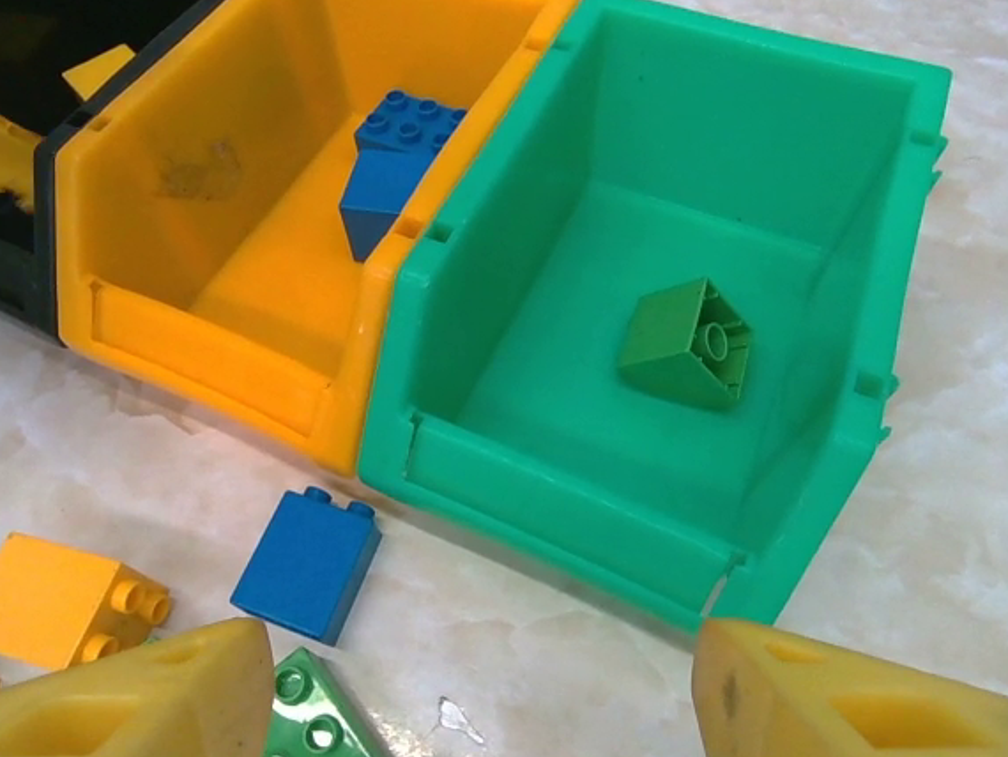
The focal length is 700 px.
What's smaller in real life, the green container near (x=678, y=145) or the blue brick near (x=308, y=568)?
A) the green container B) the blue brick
B)
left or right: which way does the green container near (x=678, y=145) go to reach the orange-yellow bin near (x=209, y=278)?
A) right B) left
B)
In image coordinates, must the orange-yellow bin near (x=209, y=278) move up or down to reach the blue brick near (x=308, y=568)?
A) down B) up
A)
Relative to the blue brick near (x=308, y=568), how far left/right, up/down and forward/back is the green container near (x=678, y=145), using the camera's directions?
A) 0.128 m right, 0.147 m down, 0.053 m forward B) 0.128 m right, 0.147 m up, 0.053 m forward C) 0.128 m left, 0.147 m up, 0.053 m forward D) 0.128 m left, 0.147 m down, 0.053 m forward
B)
